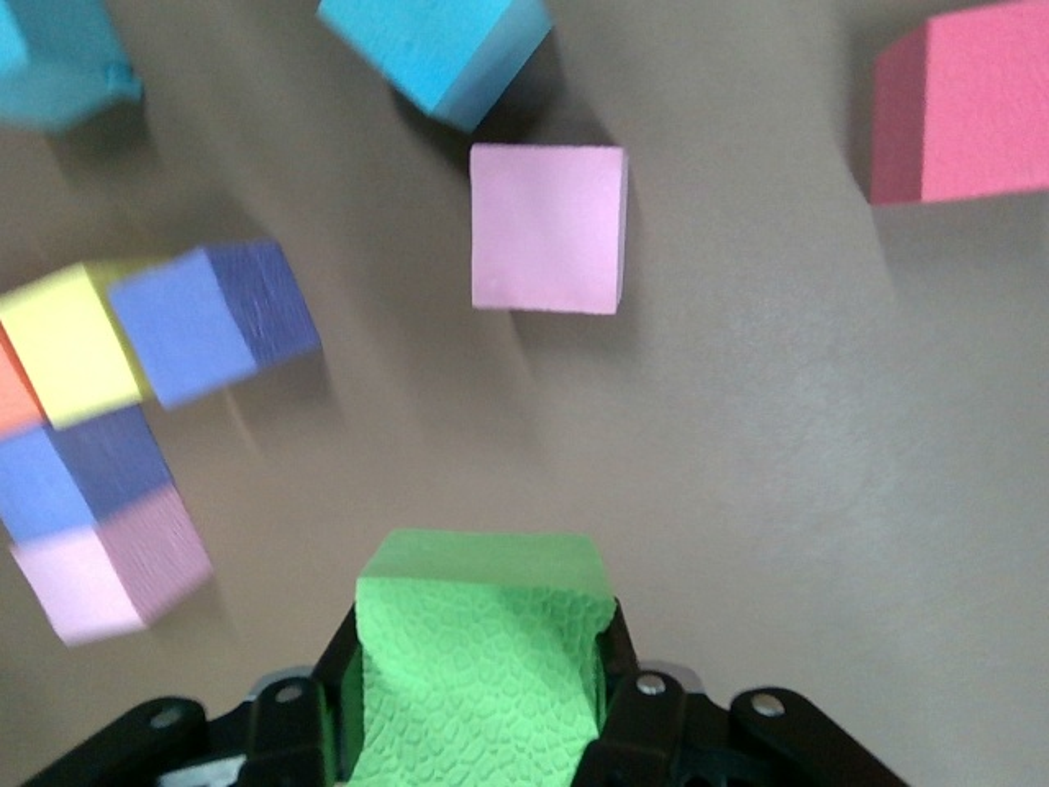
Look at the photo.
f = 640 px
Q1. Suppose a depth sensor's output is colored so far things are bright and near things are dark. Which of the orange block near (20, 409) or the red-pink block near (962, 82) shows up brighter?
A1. the orange block

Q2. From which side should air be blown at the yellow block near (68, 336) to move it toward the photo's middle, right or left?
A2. left

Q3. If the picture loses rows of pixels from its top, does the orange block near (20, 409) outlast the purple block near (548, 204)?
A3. yes

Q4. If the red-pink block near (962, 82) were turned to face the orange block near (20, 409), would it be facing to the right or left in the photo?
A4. left

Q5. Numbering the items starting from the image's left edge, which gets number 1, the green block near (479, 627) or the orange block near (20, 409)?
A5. the orange block

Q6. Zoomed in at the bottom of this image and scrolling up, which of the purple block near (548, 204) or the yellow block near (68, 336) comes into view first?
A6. the yellow block

